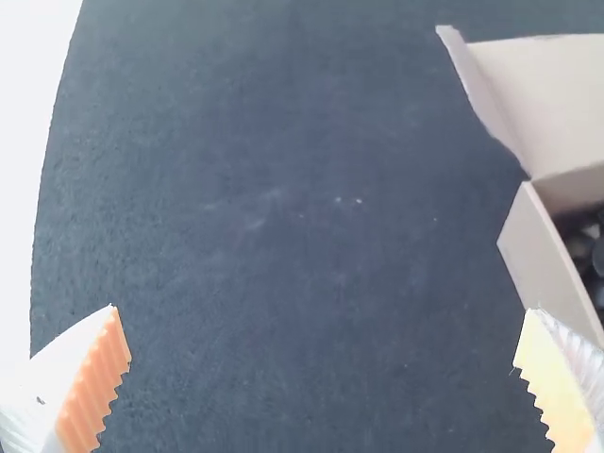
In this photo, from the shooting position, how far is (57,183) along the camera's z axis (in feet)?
1.491

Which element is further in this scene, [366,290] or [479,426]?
[366,290]

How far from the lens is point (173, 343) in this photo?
367 millimetres

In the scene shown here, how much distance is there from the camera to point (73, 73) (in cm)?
54.4

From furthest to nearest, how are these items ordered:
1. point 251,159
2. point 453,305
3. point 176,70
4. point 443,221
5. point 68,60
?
point 68,60 > point 176,70 > point 251,159 > point 443,221 > point 453,305

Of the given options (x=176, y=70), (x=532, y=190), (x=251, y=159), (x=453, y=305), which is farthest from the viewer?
(x=176, y=70)

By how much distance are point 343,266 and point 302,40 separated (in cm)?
27.7

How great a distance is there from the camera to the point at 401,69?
49.9 cm

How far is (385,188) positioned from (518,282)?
0.134m

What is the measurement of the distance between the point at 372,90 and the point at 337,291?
21.2cm

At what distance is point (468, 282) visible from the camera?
1.244ft

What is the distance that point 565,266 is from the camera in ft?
0.940

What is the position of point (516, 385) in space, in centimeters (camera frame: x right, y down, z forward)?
(13.7, 10.7, 33.7)

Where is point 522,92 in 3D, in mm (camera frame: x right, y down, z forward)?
(145, -106, 345)

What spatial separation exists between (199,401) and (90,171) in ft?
0.837

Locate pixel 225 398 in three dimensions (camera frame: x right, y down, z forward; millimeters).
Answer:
(-70, 114, 345)

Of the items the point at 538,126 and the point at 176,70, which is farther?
the point at 176,70

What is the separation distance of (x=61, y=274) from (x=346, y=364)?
0.842ft

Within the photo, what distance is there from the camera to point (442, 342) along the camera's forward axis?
0.357 metres

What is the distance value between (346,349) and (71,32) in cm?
57.8

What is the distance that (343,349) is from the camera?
0.359m

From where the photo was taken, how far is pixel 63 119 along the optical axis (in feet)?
1.644

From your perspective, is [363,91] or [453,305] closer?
[453,305]
